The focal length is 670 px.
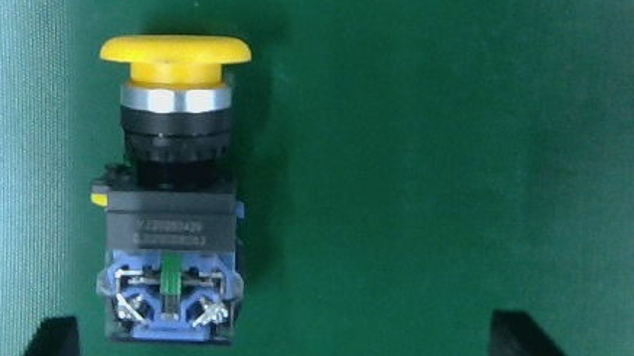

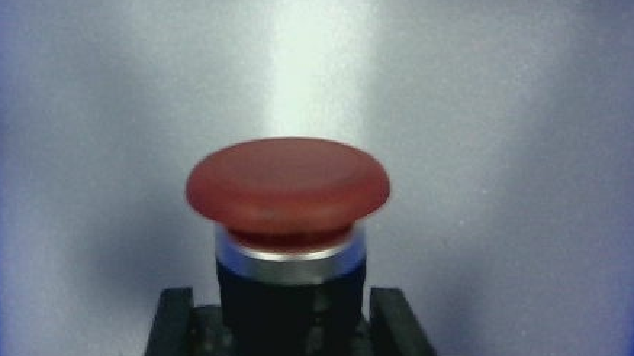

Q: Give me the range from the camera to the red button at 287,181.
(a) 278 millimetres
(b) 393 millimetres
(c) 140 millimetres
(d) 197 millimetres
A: (c) 140 millimetres
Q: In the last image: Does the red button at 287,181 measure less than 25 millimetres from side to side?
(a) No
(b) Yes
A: (a) No
